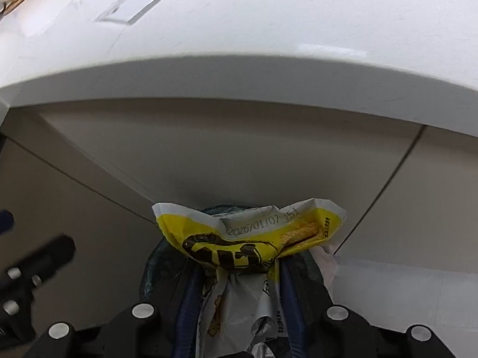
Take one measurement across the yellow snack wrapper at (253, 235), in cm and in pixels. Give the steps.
Real span ≈ 7.2 cm
Edge pixels: (165, 238), (334, 233)
Span in the image = √((334 - 165)² + (238 - 233)²) = 169 px
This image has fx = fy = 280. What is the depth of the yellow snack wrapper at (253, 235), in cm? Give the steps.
Depth = focal length × real span / span in the image = 280 × 7.2 / 169 = 11.9 cm
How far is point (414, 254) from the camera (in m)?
0.52
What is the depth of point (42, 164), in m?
0.33
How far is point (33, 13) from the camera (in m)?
0.27
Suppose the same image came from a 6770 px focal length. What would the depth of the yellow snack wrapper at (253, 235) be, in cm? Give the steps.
Depth = focal length × real span / span in the image = 6770 × 7.2 / 169 = 288.4 cm
